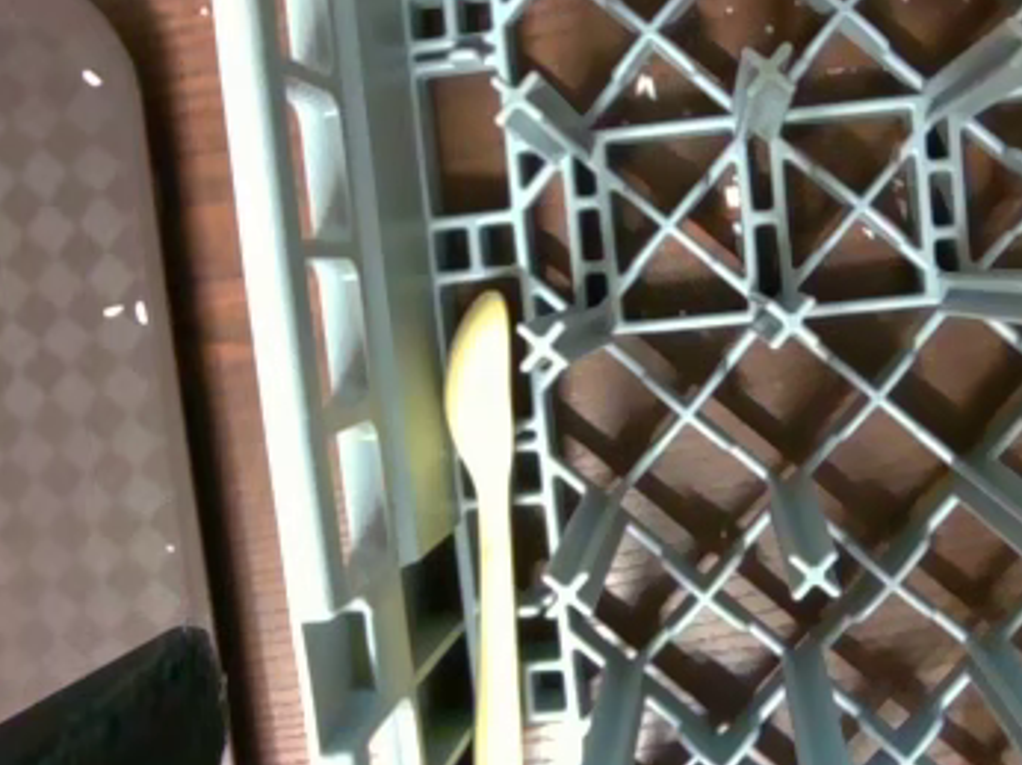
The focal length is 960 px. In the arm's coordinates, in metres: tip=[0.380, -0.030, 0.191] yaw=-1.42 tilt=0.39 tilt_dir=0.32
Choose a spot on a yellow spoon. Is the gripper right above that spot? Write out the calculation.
Yellow spoon: pixel (479, 406)
Going straight down, the gripper lands at: (692, 439)
Offset right in the image: about -0.058 m
Offset up in the image: about 0.013 m
Image right, in the arm's axes = (cos(yaw), sin(yaw)) = (cos(-1.42), sin(-1.42)) = (0.150, -0.989)
Image up, in the arm's axes = (-sin(yaw), cos(yaw)) = (0.989, 0.150)
Move = offset right * image right + offset up * image up = -0.058 * (0.150, -0.989) + 0.013 * (0.989, 0.150) = (0.004, 0.059) m
New position = tip + move = (0.380, -0.030) + (0.004, 0.059) = (0.384, 0.029) m
Distance to move = sqrt(0.004^2 + 0.059^2) = 0.059 m
Lined up (within 0.02 m)? 0.059 >= 0.02, so no
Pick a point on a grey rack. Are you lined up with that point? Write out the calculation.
Grey rack: pixel (335, 48)
Going straight down, the gripper lands at: (692, 439)
Offset right in the image: about -0.085 m
Offset up in the image: about 0.102 m
Image right, in the arm's axes = (cos(yaw), sin(yaw)) = (cos(-1.42), sin(-1.42)) = (0.150, -0.989)
Image up, in the arm's axes = (-sin(yaw), cos(yaw)) = (0.989, 0.150)
Move = offset right * image right + offset up * image up = -0.085 * (0.150, -0.989) + 0.102 * (0.989, 0.150) = (0.088, 0.099) m
New position = tip + move = (0.380, -0.030) + (0.088, 0.099) = (0.468, 0.069) m
Distance to move = sqrt(0.088^2 + 0.099^2) = 0.132 m
Lined up (within 0.02 m)? 0.132 >= 0.02, so no
